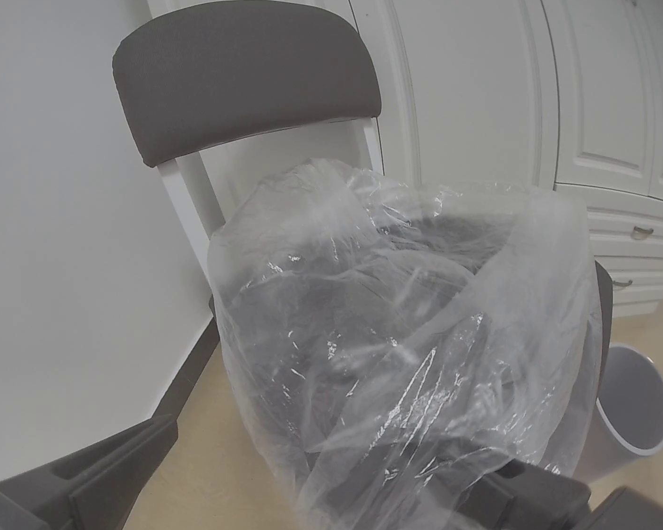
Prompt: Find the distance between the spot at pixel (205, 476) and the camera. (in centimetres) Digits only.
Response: 39.7

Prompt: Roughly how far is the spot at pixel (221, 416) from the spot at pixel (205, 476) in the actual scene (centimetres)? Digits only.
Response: 17.3

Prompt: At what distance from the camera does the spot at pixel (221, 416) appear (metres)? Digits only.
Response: 0.548

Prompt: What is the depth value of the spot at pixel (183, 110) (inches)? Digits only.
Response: 8.8

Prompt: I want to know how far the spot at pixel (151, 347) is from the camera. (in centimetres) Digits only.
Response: 52.0

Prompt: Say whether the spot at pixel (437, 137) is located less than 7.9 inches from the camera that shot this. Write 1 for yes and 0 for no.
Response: 0

